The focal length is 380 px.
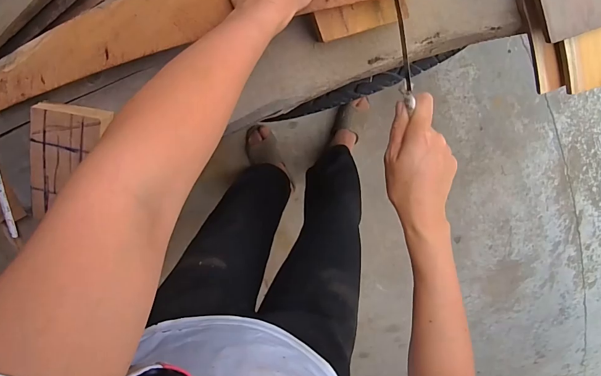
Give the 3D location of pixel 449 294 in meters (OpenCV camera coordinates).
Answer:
(0.154, 0.109, 0.357)

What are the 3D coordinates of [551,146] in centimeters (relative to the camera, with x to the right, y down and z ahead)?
(90.8, -12.8, 114.2)

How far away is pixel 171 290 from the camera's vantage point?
0.510 metres

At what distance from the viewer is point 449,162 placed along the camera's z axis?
1.233 feet

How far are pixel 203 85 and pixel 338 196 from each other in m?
0.572

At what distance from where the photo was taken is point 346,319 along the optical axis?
0.566m

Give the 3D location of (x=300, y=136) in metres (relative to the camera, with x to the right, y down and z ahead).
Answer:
(0.001, -0.153, 1.134)

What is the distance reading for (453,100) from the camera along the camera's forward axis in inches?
42.91

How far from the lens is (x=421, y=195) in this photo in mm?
362

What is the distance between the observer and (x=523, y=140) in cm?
114.4

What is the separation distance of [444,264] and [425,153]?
0.113 m

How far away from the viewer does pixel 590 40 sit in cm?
38.5

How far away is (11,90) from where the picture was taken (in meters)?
0.372

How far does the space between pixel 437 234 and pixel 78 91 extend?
17.72 inches

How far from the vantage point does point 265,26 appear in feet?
0.935
